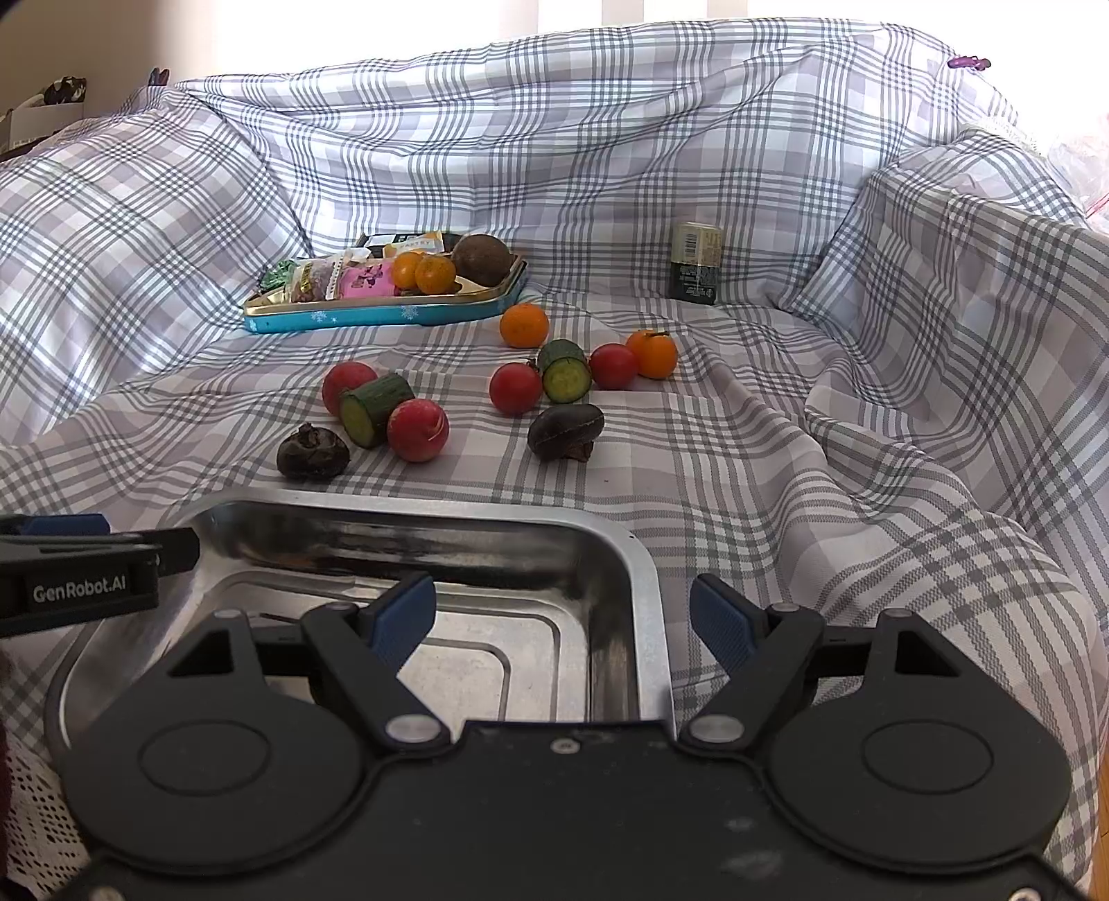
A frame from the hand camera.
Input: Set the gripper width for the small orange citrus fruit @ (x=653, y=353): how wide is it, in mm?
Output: 33 millimeters, roughly.
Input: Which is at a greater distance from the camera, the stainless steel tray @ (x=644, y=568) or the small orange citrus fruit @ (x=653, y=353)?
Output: The small orange citrus fruit is deeper.
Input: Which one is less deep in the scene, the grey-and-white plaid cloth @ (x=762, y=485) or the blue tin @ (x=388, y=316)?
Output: The grey-and-white plaid cloth is closer to the camera.
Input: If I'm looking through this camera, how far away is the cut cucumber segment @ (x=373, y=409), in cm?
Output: 29 centimeters, roughly.
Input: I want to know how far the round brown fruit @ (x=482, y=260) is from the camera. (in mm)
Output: It's 488 millimeters away.
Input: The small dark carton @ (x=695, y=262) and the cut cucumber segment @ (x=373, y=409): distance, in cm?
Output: Estimated: 40 centimeters.
